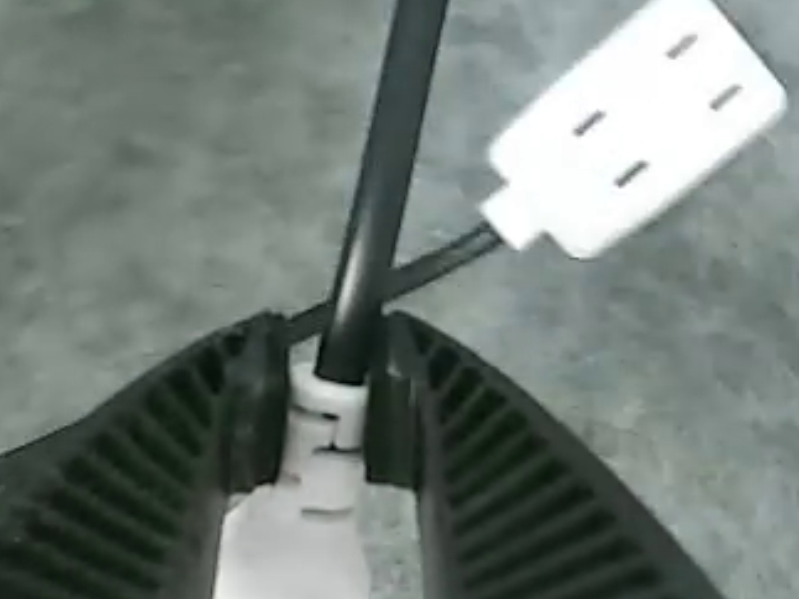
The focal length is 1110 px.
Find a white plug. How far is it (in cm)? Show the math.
Location: (674, 92)
Edge pixels: (502, 238), (741, 38)
Size in the image = sqrt((741 - 502)^2 + (238 - 38)^2) = 312 px
True size ≈ 5.8 cm
Depth = focal length * true size / size in the image = 1110 * 5.8 / 312 = 20.6 cm
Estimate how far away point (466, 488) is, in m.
0.10
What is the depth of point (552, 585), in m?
0.09
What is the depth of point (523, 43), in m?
0.22
